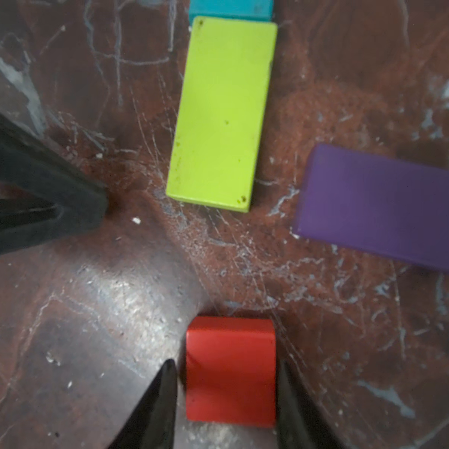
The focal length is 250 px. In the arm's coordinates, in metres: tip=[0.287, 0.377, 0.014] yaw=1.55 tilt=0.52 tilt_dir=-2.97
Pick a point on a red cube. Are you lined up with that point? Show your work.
Red cube: at (230, 345)
Where the gripper would land: (224, 369)
Error right in the picture ≈ 0.003 m
Error up in the picture ≈ 0.013 m
Picture right, in the arm's axes = (cos(yaw), sin(yaw)) = (cos(1.55), sin(1.55)) = (0.021, 1.000)
Picture up, in the arm's axes = (-sin(yaw), cos(yaw)) = (-1.000, 0.021)
Move = error right × picture right + error up × picture up = 0.003 × (0.021, 1.000) + 0.013 × (-1.000, 0.021) = (-0.013, 0.003) m
Goal = tip + move = (0.287, 0.377) + (-0.013, 0.003) = (0.274, 0.380) m
Length of the move = √((-0.013)² + 0.003²) = 0.013 m
Lined up (within 0.02 m)? 0.013 < 0.02, so yes
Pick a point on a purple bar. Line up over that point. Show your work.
Purple bar: at (422, 216)
Where the gripper would land: (224, 369)
Error right in the picture ≈ 0.064 m
Error up in the picture ≈ 0.053 m
Picture right, in the arm's axes = (cos(yaw), sin(yaw)) = (cos(1.55), sin(1.55)) = (0.021, 1.000)
Picture up, in the arm's axes = (-sin(yaw), cos(yaw)) = (-1.000, 0.021)
Move = error right × picture right + error up × picture up = 0.064 × (0.021, 1.000) + 0.053 × (-1.000, 0.021) = (-0.052, 0.065) m
Goal = tip + move = (0.287, 0.377) + (-0.052, 0.065) = (0.235, 0.442) m
Length of the move = √((-0.052)² + 0.065²) = 0.083 m
Lined up before moving (within 0.02 m)? 0.083 ≥ 0.02, so no
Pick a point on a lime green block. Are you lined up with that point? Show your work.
Lime green block: at (215, 147)
Where the gripper would land: (224, 369)
Error right in the picture ≈ -0.003 m
Error up in the picture ≈ 0.075 m
Picture right, in the arm's axes = (cos(yaw), sin(yaw)) = (cos(1.55), sin(1.55)) = (0.021, 1.000)
Picture up, in the arm's axes = (-sin(yaw), cos(yaw)) = (-1.000, 0.021)
Move = error right × picture right + error up × picture up = -0.003 × (0.021, 1.000) + 0.075 × (-1.000, 0.021) = (-0.075, -0.001) m
Goal = tip + move = (0.287, 0.377) + (-0.075, -0.001) = (0.212, 0.376) m
Length of the move = √((-0.075)² + (-0.001)²) = 0.075 m
Lined up (within 0.02 m)? 0.075 ≥ 0.02, so no
